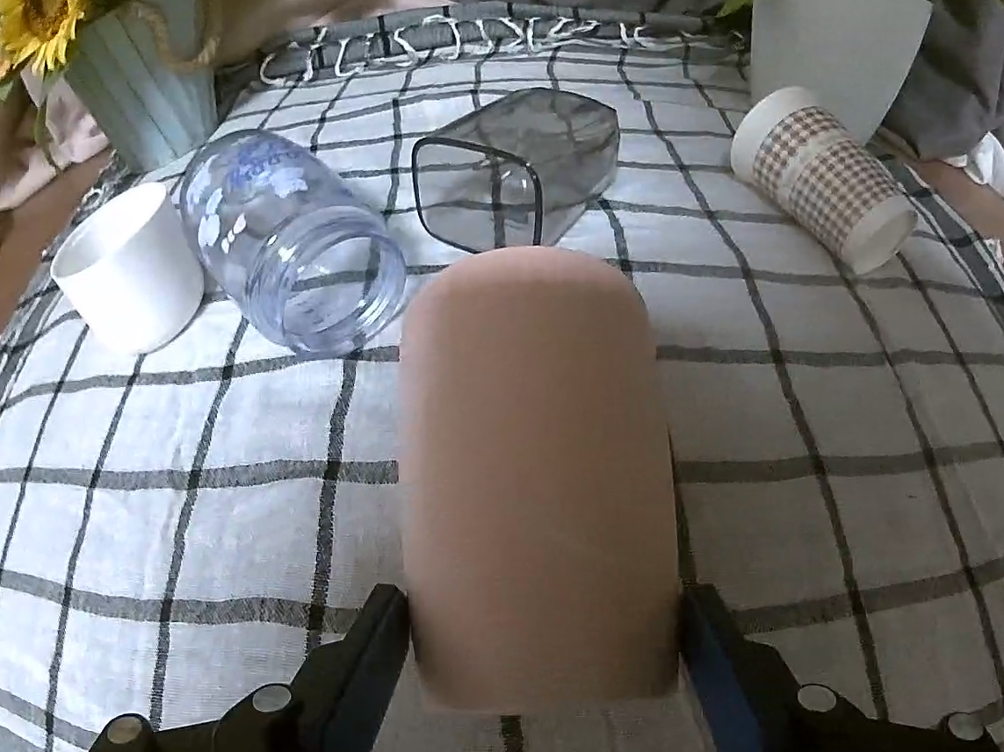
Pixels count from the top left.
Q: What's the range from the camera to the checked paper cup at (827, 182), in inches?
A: 8.4 in.
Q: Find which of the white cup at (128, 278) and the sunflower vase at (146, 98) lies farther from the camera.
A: The sunflower vase.
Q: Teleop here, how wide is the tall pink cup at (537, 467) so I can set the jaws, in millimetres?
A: 58 mm.
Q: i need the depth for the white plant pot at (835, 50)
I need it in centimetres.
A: 25.4 cm.
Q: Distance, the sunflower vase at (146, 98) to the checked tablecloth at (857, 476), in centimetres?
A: 52.6 cm.
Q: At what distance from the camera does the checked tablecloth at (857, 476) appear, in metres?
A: 0.177 m.
